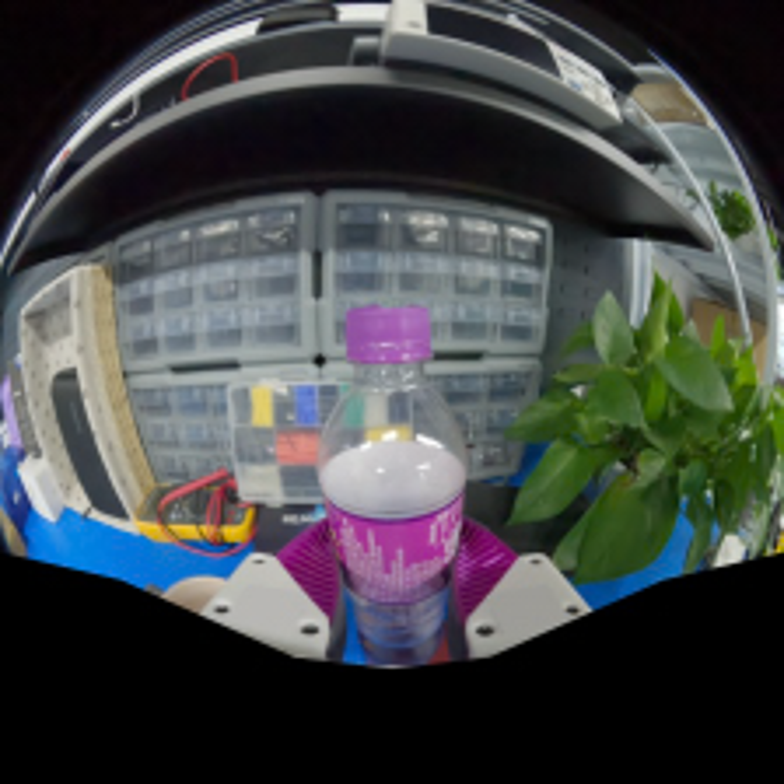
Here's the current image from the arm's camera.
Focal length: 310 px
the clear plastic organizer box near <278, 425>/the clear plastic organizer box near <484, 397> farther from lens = the clear plastic organizer box near <484, 397>
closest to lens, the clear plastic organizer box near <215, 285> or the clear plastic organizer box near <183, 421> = the clear plastic organizer box near <215, 285>
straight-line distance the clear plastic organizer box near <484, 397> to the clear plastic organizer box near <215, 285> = 35.1 cm
